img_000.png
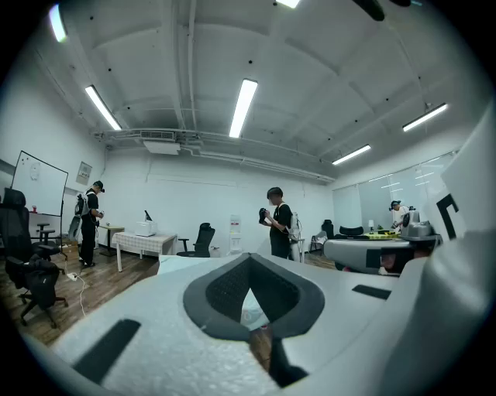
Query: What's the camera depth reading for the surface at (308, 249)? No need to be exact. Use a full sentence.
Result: The z-distance from the camera to the surface at (308, 249) is 3.7 meters.
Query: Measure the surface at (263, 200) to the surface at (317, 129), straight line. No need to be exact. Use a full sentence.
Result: The straight-line distance between the surface at (263, 200) and the surface at (317, 129) is 2.7 meters.
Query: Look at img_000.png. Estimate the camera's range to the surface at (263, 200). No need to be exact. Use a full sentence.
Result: The range from the camera to the surface at (263, 200) is 3.5 meters.
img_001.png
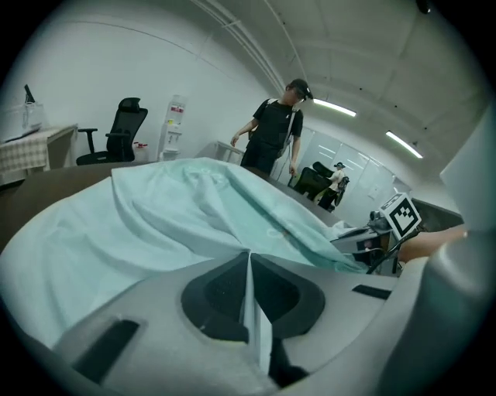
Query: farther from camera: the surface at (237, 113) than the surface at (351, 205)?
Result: No.
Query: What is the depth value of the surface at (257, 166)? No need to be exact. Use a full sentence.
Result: In camera coordinates, the surface at (257, 166) has a depth of 1.2 meters.
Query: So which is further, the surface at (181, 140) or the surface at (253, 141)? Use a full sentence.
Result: In this photo, of the surface at (181, 140) and the surface at (253, 141), the more distant one is the surface at (181, 140).
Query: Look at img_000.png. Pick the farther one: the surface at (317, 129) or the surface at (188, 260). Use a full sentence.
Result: In terms of distance to the camera, between the surface at (317, 129) and the surface at (188, 260) the larger belongs to the surface at (317, 129).
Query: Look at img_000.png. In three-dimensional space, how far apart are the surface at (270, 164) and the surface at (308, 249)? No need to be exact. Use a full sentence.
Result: The Euclidean distance from the surface at (270, 164) to the surface at (308, 249) measures 3.2 meters.
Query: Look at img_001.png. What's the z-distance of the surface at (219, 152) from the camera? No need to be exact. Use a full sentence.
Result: Looking through the camera, the surface at (219, 152) is about 2.8 meters away.
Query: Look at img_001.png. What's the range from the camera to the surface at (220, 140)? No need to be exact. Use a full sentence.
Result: In camera coordinates, the surface at (220, 140) has a depth of 2.6 meters.
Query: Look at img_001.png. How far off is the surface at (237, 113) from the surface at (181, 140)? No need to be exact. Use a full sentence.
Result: The segment joining the surface at (181, 140) and the surface at (237, 113) has a length of 1.5 meters.
